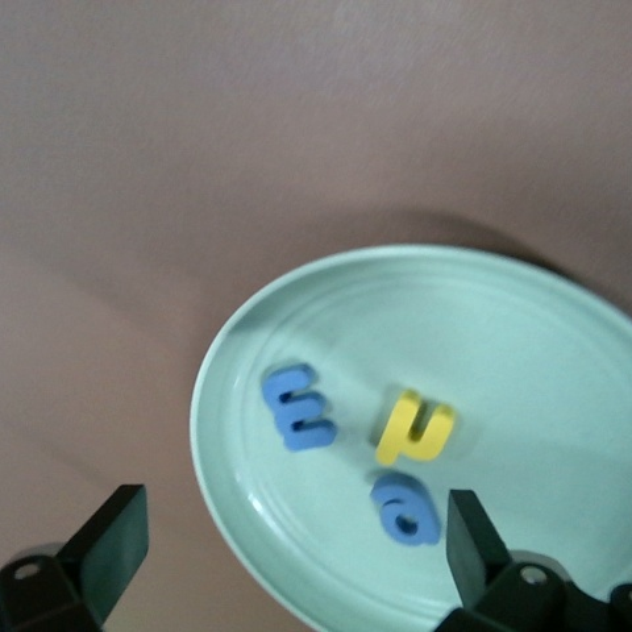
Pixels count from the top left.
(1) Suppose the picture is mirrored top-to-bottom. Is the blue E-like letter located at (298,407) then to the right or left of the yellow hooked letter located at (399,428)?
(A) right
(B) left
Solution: (B) left
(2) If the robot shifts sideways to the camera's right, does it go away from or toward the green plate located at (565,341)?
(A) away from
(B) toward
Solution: (B) toward
